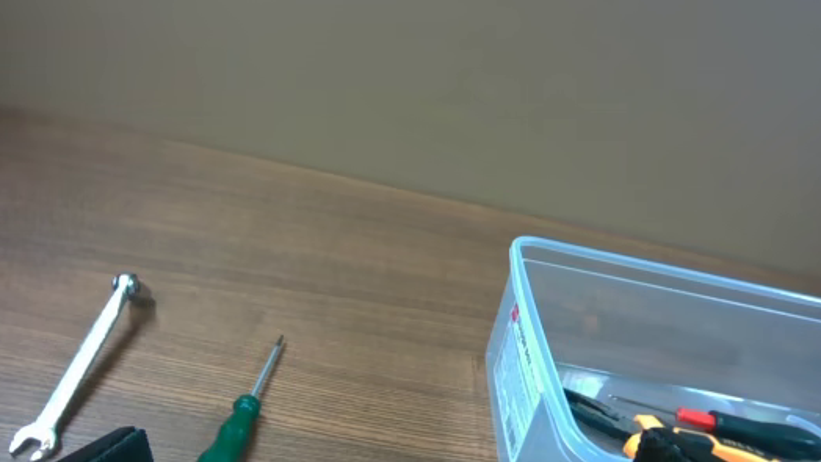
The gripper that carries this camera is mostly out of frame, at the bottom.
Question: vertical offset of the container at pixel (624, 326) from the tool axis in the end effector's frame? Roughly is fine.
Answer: down by 13 cm

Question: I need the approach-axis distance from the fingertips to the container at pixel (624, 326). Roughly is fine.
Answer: approximately 24 cm

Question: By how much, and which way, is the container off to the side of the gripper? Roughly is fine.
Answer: right by 17 cm

